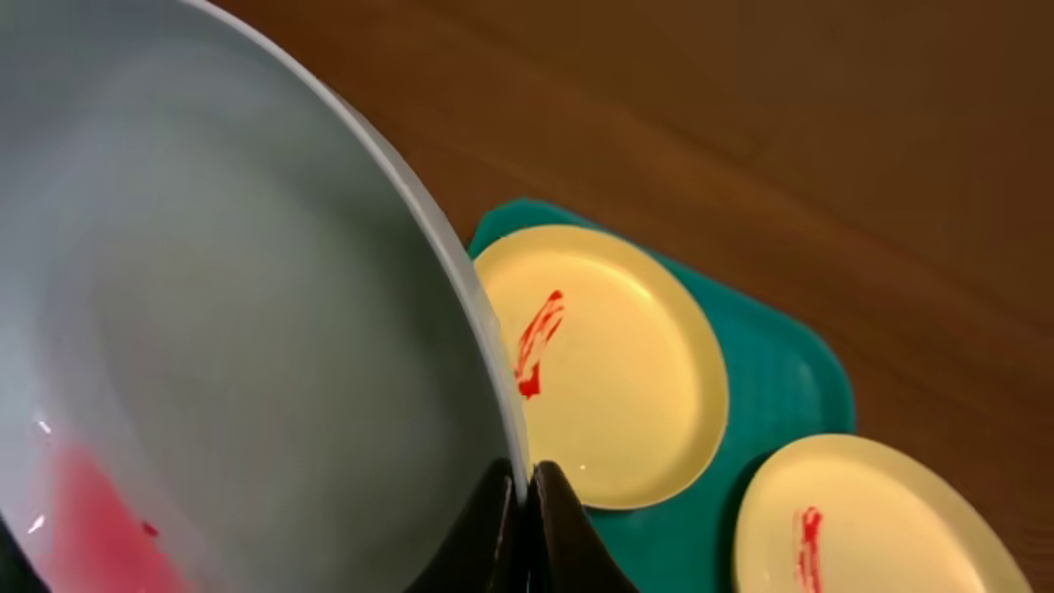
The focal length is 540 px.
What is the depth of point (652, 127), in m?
0.528
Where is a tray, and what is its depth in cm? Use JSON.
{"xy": [667, 541], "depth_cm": 30.9}
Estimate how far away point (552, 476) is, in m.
0.083
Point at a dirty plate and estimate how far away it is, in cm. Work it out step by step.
Position in the image: (610, 340)
Endpoints: (574, 226), (654, 503)
Apparent size = sqrt((654 - 574)^2 + (503 - 226)^2) = 288 px
Real size: about 19.6 cm
Distance from the camera = focal length * real size / apparent size = 540 * 19.6 / 288 = 36.8 cm
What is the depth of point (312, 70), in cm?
40.6
